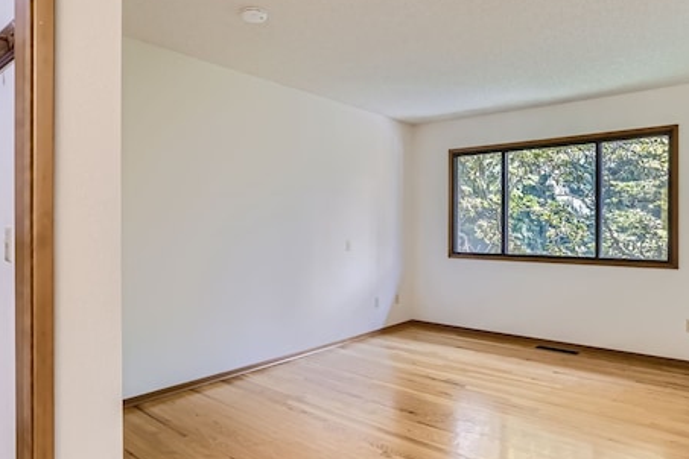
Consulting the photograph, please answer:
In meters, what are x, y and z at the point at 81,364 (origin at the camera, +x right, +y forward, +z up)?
(-0.74, 1.34, -0.38)

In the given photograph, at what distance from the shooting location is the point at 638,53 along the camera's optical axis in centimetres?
344

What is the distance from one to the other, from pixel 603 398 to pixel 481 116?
10.2ft

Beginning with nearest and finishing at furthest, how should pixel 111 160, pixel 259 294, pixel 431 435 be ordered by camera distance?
pixel 111 160 < pixel 431 435 < pixel 259 294

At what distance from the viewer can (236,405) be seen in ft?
10.4

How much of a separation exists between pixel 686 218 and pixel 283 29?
3.67m

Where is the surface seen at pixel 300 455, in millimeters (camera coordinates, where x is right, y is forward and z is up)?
(-230, 2487, -1166)

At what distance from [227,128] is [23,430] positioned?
108 inches

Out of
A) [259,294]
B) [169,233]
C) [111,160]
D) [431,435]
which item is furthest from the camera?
[259,294]

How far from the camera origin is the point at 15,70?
1.32 m

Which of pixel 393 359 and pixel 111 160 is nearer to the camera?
pixel 111 160

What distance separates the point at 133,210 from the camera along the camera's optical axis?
311cm

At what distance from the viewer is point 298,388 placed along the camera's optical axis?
3.50 metres

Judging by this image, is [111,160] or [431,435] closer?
[111,160]

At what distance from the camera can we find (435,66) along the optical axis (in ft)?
12.1

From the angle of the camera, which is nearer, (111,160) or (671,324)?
(111,160)

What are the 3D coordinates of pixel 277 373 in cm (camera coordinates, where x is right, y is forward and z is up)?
(-54, 386, -115)

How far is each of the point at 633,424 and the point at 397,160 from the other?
11.6ft

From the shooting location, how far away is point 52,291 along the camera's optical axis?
4.18 feet

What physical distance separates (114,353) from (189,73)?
2.56 metres

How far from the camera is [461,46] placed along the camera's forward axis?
3.27 meters

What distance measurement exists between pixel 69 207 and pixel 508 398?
3026 mm

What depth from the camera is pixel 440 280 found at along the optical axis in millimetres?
5684
